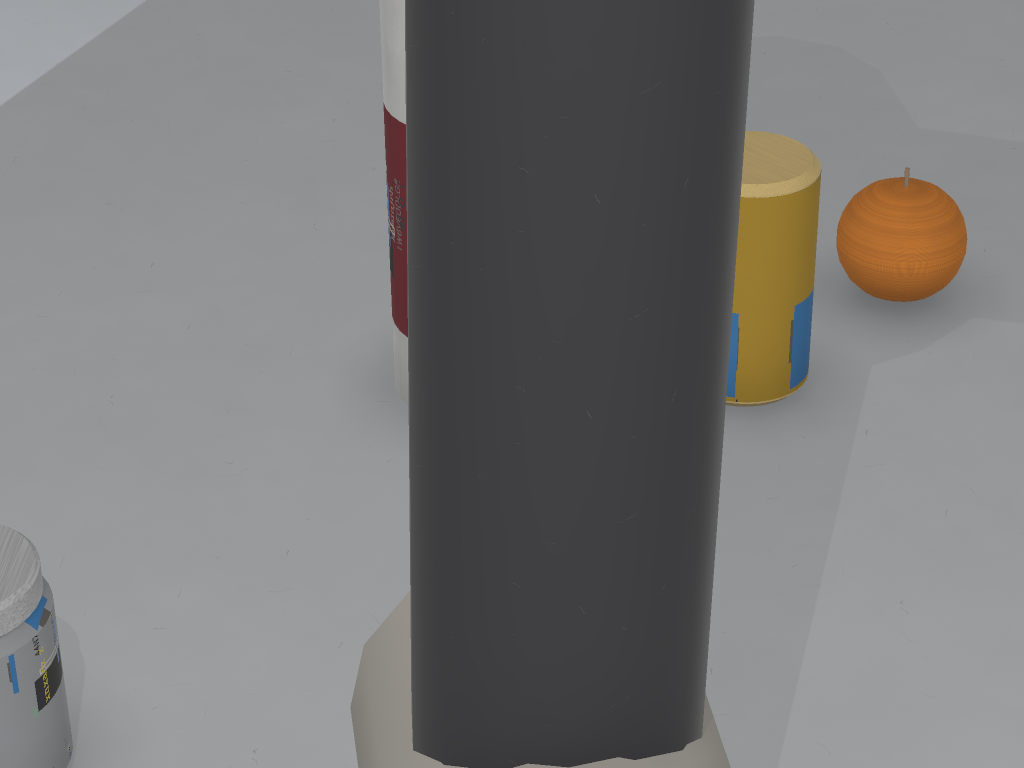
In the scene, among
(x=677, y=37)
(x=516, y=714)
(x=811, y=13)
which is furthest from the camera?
(x=811, y=13)

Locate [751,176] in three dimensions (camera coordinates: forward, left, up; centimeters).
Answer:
(112.3, -11.2, 9.7)

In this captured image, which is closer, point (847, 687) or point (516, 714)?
point (516, 714)

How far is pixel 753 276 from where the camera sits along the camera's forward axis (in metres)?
1.136

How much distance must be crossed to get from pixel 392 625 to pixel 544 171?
0.207m

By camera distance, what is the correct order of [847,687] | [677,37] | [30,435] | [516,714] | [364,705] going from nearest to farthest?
[677,37] < [516,714] < [364,705] < [847,687] < [30,435]

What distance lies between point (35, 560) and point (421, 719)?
31.8 centimetres

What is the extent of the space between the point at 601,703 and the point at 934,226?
678mm

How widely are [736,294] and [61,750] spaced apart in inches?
15.63

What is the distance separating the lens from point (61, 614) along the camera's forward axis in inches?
40.90

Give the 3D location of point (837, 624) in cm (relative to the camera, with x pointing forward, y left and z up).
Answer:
(102.8, -14.0, -10.3)

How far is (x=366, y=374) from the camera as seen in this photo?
3.966ft

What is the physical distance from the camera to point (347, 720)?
97.6 cm

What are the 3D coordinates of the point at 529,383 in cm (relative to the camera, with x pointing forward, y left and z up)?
(55.2, -0.4, 0.0)

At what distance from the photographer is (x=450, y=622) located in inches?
23.59

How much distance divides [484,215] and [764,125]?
37.08 inches

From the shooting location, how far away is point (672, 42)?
1.676 ft

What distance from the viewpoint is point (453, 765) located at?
622 millimetres

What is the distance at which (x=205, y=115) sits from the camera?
58.06 inches

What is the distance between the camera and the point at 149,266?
130.9cm

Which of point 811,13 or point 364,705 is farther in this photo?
point 811,13

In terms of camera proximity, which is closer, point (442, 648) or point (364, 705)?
point (442, 648)

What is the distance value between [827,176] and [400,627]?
0.766 metres
